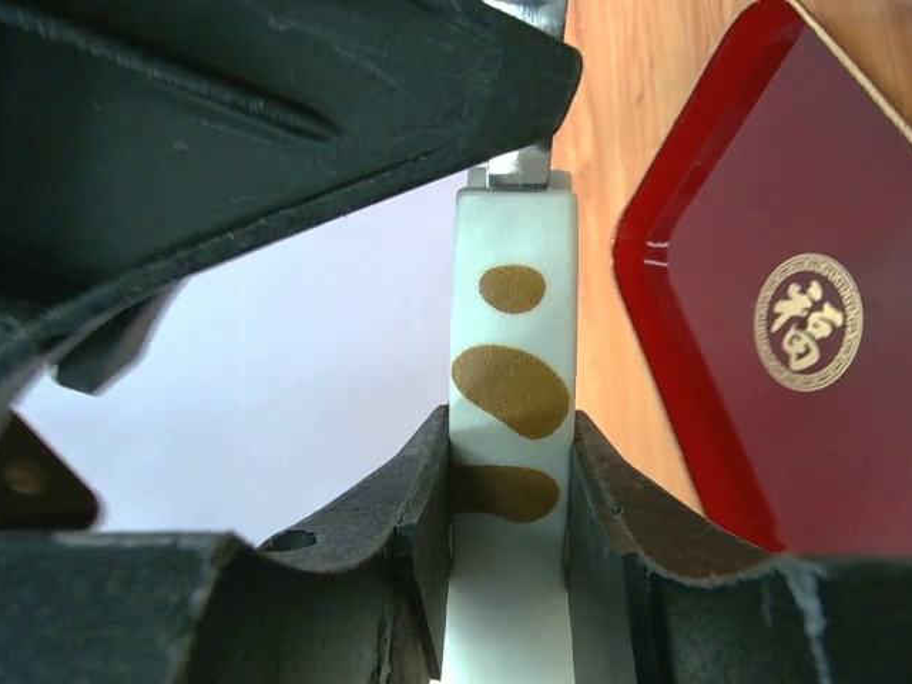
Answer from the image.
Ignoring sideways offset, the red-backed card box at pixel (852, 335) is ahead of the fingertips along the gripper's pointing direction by 0.067 meters.
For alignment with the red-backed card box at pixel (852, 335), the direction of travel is right.
